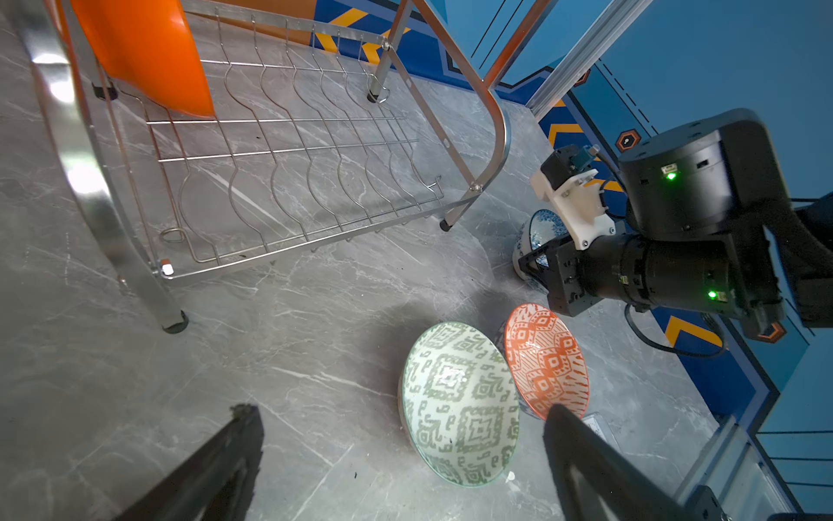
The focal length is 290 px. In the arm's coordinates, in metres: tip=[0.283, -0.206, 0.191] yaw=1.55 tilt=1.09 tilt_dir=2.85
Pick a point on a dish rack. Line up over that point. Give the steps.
Dish rack: pixel (334, 140)
Spot straight below the gripper: (300, 441)
Error right in the picture ≈ -0.015 m, ignoring height (the point only appears right of the landing spot because of the viewpoint)
Error up in the picture ≈ 0.321 m
Picture right, in the arm's axes = (cos(yaw), sin(yaw)) = (cos(1.55), sin(1.55)) = (0.021, 1.000)
Picture up, in the arm's axes = (-sin(yaw), cos(yaw)) = (-1.000, 0.021)
Move = error right · picture right + error up · picture up = -0.015 · (0.021, 1.000) + 0.321 · (-1.000, 0.021) = (-0.321, -0.008) m
Target = tip + move = (0.283, -0.206) + (-0.321, -0.008) = (-0.038, -0.214) m
Length of the move = √((-0.321)² + (-0.008)²) = 0.321 m
Lined up to begin with (within 0.02 m)? 0.321 ≥ 0.02, so no
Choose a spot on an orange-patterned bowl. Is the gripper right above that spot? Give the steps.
Orange-patterned bowl: pixel (536, 342)
Spot straight below the gripper: (300, 441)
Error right in the picture ≈ 0.260 m
Error up in the picture ≈ 0.096 m
Picture right, in the arm's axes = (cos(yaw), sin(yaw)) = (cos(1.55), sin(1.55)) = (0.021, 1.000)
Picture up, in the arm's axes = (-sin(yaw), cos(yaw)) = (-1.000, 0.021)
Move = error right · picture right + error up · picture up = 0.260 · (0.021, 1.000) + 0.096 · (-1.000, 0.021) = (-0.091, 0.262) m
Target = tip + move = (0.283, -0.206) + (-0.091, 0.262) = (0.192, 0.056) m
Length of the move = √((-0.091)² + 0.262²) = 0.277 m
Lined up (within 0.02 m)? 0.277 ≥ 0.02, so no
